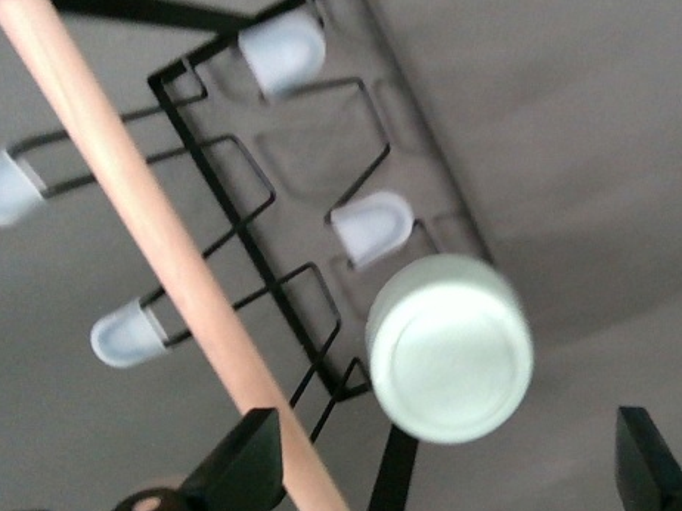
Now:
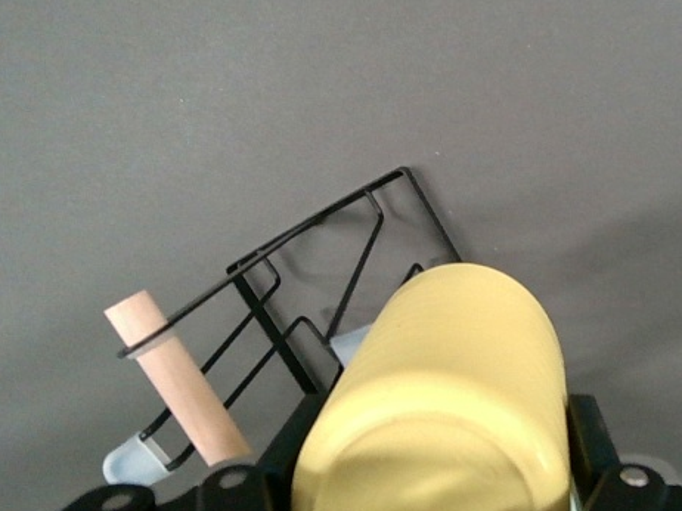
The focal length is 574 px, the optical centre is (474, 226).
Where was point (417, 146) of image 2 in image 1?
out of view
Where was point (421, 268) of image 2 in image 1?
[361, 84]
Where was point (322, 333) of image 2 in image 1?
[256, 157]
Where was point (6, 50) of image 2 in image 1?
out of view
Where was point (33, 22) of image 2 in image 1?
out of view
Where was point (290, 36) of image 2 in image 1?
out of view
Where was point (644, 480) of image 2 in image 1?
on the gripper
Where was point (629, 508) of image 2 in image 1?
on the gripper
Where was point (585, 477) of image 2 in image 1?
on the gripper
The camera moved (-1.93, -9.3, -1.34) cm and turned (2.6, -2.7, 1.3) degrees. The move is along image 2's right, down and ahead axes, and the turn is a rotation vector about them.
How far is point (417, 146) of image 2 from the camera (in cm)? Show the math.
In image 1: out of view, so can't triangulate
Estimated depth ≈ 34.2 cm
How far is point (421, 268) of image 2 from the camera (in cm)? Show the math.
In image 1: (361, 84)
Lens distortion: small
Without the rotation = (361, 84) rotated by (-2.6, 2.7, -1.3) degrees = (387, 115)
Parallax in y = 115 − 268 = -153 px
Pixels from centre = 115 − 226 = -111 px
Depth = (focal length × move down − pixels from centre × move ahead) / parallax = (574 × (-9.3) − (-111) × (-1.34)) / (-153) = (-5338.2 − 148.74) / (-153) = -5486.94 / (-153) = 35.9 cm
